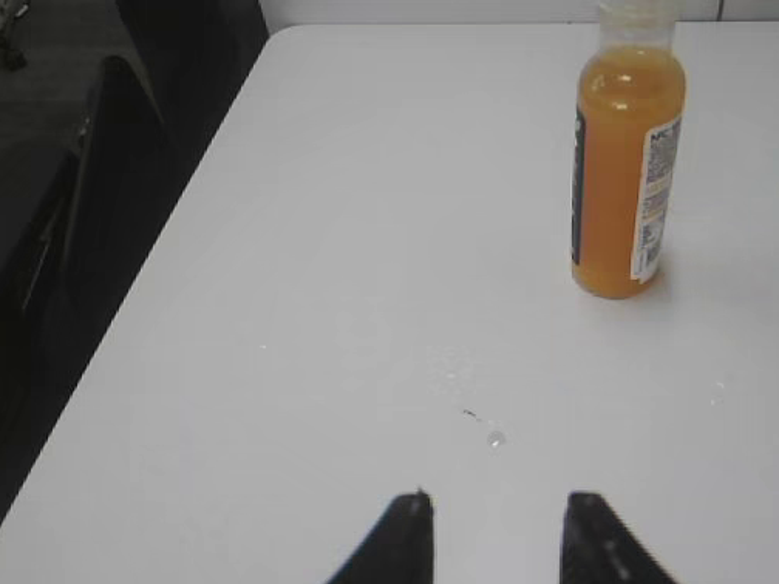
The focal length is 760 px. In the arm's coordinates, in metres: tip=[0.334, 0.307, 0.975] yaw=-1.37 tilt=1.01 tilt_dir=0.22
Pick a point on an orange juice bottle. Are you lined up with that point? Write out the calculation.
Orange juice bottle: pixel (623, 172)
Going straight down, the gripper lands: below the image
Offset right in the image ≈ 0.063 m
Offset up in the image ≈ 0.248 m
Image right, in the arm's axes = (cos(yaw), sin(yaw)) = (cos(-1.37), sin(-1.37)) = (0.199, -0.980)
Image up, in the arm's axes = (-sin(yaw), cos(yaw)) = (0.980, 0.199)
Move = offset right * image right + offset up * image up = 0.063 * (0.199, -0.980) + 0.248 * (0.980, 0.199) = (0.256, -0.012) m
Target = tip + move = (0.334, 0.307) + (0.256, -0.012) = (0.590, 0.295) m
Distance to move = sqrt(0.256^2 + (-0.012)^2) = 0.256 m
Lined up (within 0.02 m)? 0.256 >= 0.02, so no
